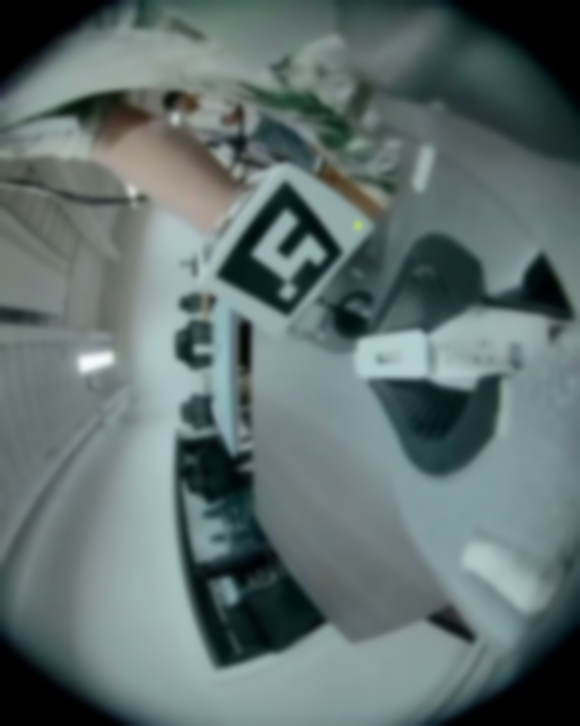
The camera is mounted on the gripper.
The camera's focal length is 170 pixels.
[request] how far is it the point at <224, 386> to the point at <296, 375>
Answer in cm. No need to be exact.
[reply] 91 centimetres
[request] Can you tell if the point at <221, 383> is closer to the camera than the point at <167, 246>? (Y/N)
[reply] Y
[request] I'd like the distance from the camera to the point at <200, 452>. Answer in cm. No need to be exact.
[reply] 140 centimetres
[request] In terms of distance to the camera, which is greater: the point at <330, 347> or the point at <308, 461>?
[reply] The point at <308, 461>
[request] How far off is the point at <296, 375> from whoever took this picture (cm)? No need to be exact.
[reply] 42 centimetres
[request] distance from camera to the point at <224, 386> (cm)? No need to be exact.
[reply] 118 centimetres
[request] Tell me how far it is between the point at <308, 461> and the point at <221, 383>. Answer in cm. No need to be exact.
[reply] 111 centimetres
